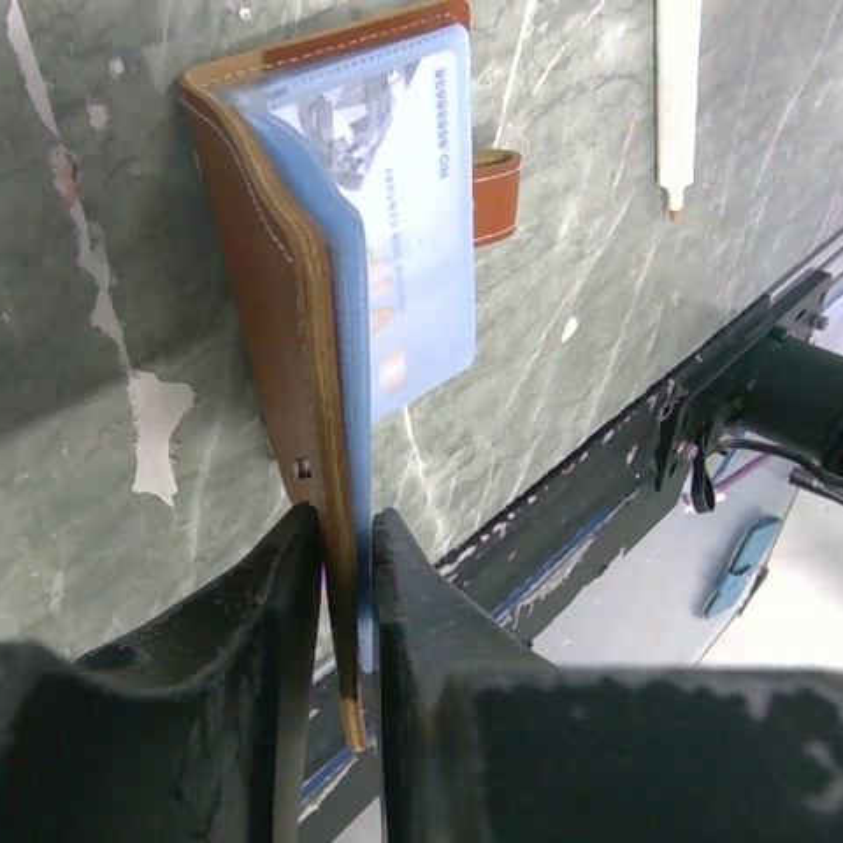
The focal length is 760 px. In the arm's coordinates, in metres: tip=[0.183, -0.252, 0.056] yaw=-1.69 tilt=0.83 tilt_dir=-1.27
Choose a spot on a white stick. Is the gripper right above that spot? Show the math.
White stick: pixel (682, 83)
Spot straight below the gripper: (195, 411)
Offset right in the image ≈ 0.194 m
Offset up in the image ≈ 0.053 m
Image right, in the arm's axes = (cos(yaw), sin(yaw)) = (cos(-1.69), sin(-1.69)) = (-0.119, -0.993)
Image up, in the arm's axes = (-sin(yaw), cos(yaw)) = (0.993, -0.119)
Move = offset right * image right + offset up * image up = 0.194 * (-0.119, -0.993) + 0.053 * (0.993, -0.119) = (0.030, -0.199) m
New position = tip + move = (0.183, -0.252) + (0.030, -0.199) = (0.213, -0.451) m
Length of the move = sqrt(0.030^2 + (-0.199)^2) = 0.201 m
Lined up (within 0.02 m)? 0.201 >= 0.02, so no
